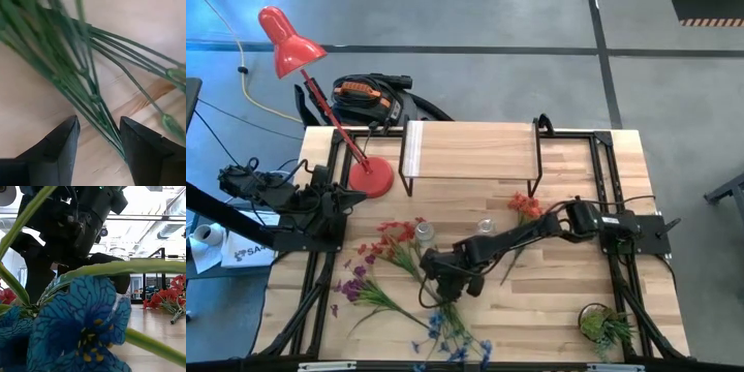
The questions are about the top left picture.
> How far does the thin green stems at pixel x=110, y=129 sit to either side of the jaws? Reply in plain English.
Around 0.006 metres to the right.
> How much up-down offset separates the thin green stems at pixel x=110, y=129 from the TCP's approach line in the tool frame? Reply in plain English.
Moving 0.002 metres down aligns it.
